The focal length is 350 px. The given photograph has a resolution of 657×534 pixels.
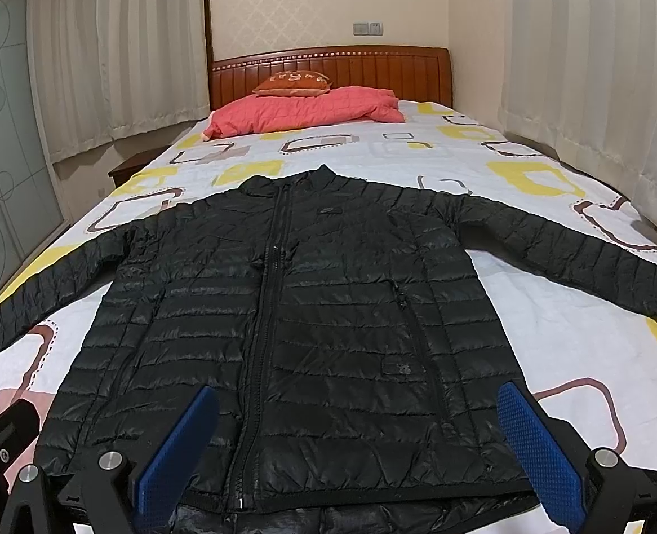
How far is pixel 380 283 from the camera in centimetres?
39.6

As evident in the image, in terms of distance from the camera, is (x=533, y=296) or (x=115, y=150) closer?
(x=533, y=296)

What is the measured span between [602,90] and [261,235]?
0.860 m

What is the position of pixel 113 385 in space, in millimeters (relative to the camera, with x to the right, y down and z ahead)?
(-217, 112, 284)

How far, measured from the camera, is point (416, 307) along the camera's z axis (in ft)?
1.186

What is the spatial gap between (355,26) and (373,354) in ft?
6.341

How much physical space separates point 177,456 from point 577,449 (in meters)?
0.100

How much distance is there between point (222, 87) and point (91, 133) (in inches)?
36.75

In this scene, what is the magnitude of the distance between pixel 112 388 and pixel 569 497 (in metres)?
0.359

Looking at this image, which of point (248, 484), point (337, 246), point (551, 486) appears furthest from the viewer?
point (337, 246)

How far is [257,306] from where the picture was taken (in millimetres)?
371

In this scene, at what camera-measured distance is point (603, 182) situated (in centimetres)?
66.7

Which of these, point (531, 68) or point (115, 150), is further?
point (115, 150)

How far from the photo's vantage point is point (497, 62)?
111.6cm

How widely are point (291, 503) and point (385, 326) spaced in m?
0.196

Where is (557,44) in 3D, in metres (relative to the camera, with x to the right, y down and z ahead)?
(0.644, -0.677, 0.700)

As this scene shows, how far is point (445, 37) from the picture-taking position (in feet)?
5.298

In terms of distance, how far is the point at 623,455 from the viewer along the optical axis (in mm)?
189

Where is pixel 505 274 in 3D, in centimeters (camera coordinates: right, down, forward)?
(23.6, 0.7, 42.7)

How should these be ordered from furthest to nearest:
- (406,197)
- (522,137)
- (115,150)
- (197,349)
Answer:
(115,150)
(522,137)
(406,197)
(197,349)

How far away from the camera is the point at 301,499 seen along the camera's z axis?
0.606 feet

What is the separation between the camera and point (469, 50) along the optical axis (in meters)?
1.372
